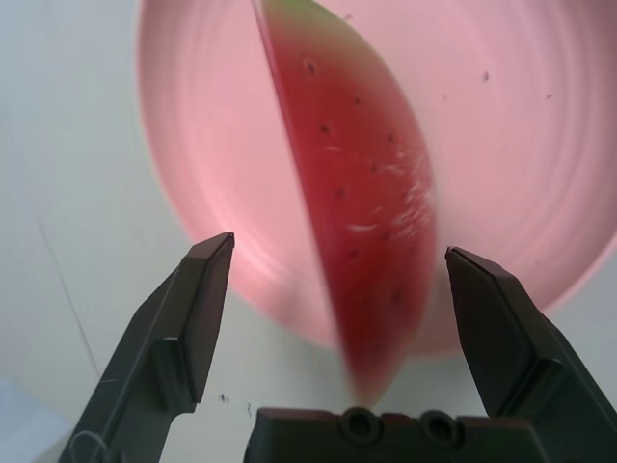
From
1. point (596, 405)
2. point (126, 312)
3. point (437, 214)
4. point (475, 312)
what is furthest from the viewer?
point (126, 312)

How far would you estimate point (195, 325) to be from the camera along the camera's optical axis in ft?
0.284

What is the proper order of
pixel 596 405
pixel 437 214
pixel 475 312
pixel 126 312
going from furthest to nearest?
1. pixel 126 312
2. pixel 437 214
3. pixel 475 312
4. pixel 596 405

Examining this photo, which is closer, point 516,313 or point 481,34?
point 516,313

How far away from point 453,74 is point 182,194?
15.0 cm

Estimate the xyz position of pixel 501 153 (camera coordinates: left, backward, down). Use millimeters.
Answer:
(-65, -127, -27)

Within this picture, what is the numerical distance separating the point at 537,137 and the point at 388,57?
0.184 feet

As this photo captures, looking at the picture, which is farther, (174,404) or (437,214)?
(437,214)

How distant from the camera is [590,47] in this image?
0.105 m

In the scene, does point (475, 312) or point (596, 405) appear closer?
point (596, 405)

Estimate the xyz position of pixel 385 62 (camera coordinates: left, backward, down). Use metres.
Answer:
(-0.027, -0.134, -0.061)

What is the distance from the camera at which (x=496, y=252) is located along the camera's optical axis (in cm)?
13.9

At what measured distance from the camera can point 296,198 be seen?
0.571 ft

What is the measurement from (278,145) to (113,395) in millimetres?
123

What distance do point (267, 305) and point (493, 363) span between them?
0.139 metres

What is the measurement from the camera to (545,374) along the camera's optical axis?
7.6cm

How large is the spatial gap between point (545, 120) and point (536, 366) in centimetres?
7.9

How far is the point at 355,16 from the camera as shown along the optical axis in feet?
0.442

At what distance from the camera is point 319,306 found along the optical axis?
19.7 cm

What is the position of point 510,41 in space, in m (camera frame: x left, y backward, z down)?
(-0.061, -0.115, -0.058)

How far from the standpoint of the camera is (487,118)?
0.125m

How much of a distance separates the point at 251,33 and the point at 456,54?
0.080 meters

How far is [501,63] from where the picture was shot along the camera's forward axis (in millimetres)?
118
